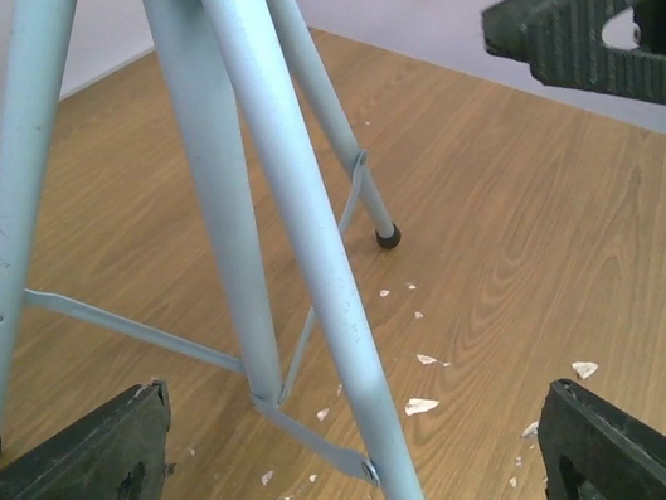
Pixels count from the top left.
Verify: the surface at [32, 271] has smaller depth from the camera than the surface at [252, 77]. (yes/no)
No
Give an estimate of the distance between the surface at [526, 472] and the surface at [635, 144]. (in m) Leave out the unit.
0.38
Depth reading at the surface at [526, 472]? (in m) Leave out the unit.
0.29
